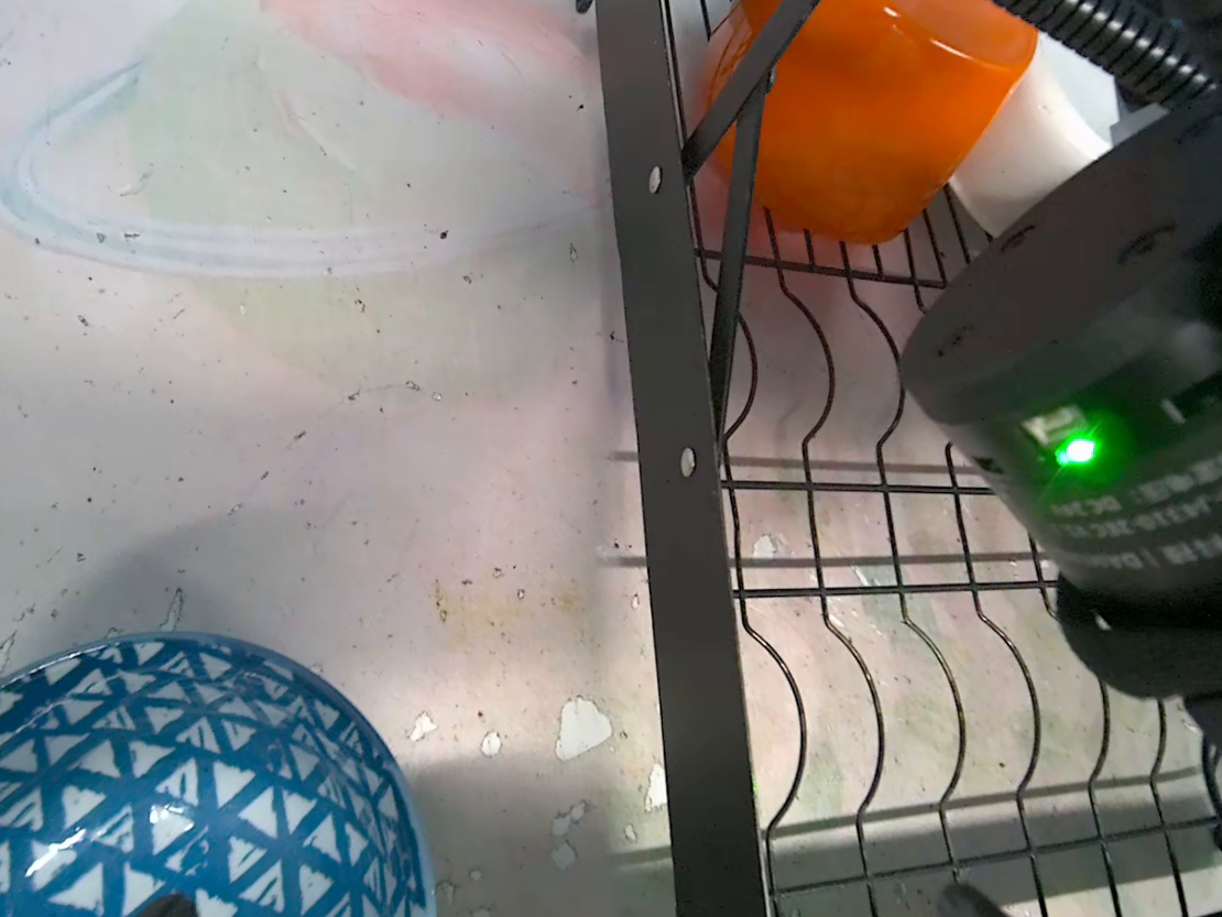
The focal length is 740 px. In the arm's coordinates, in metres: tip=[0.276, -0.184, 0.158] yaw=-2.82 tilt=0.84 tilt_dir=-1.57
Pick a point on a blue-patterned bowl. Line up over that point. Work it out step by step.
Blue-patterned bowl: pixel (102, 834)
Where the gripper would land: (401, 808)
Error right in the picture ≈ -0.076 m
Error up in the picture ≈ -0.002 m
Picture right, in the arm's axes = (cos(yaw), sin(yaw)) = (cos(-2.82), sin(-2.82)) = (-0.949, -0.316)
Picture up, in the arm's axes = (-sin(yaw), cos(yaw)) = (0.316, -0.949)
Move = error right · picture right + error up · picture up = -0.076 · (-0.949, -0.316) + (-0.002) · (0.316, -0.949) = (0.071, 0.026) m
Goal = tip + move = (0.276, -0.184) + (0.071, 0.026) = (0.347, -0.158) m
Distance to move = √(0.071² + 0.026²) = 0.076 m
Lined up before moving (within 0.02 m)? 0.076 ≥ 0.02, so no
